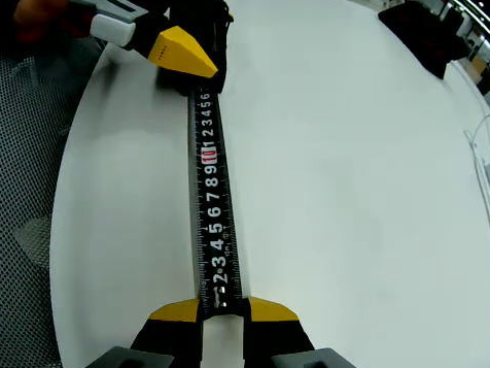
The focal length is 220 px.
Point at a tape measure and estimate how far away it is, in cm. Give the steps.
Position in the image: (215, 244)
Edge pixels: (193, 205), (231, 200)
Size in pixels = √((231 − 193)² + (205 − 200)²) = 38 px
Real size ≈ 2.2 cm
Depth = focal length × real size ÷ size in pixels = 220 × 2.2 ÷ 38 = 12.7 cm
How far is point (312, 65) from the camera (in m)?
0.200
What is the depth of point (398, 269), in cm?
12.8
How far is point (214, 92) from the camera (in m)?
0.171
